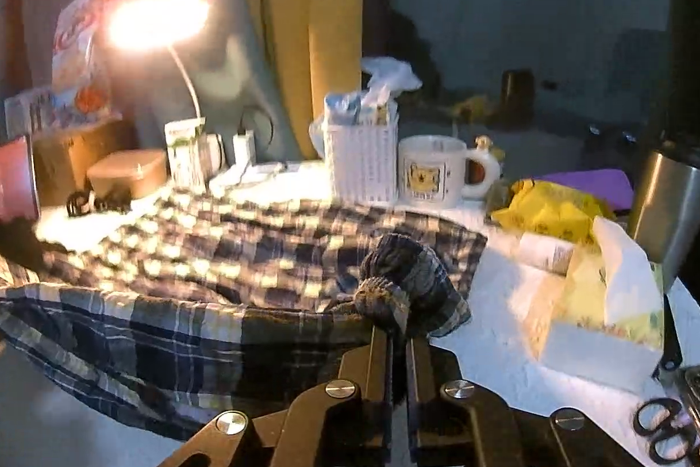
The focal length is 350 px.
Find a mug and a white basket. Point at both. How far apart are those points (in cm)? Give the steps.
Mug: pixel (431, 161), depth ≈ 45.9 cm
White basket: pixel (361, 154), depth ≈ 45.6 cm
Difference in the image plane ≈ 9.3 cm
Depth difference = 45.9 - 45.6 = 0.3 cm
Straight-line distance = √(difference in the image plane² + depth difference²) = √(9.3² + 0.3²) = 9.3 cm
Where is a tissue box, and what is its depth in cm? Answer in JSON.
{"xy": [568, 333], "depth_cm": 22.4}
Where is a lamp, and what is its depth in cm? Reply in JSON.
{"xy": [147, 22], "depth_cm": 34.2}
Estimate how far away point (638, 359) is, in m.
0.20
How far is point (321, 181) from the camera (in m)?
0.53
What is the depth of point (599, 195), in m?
0.47
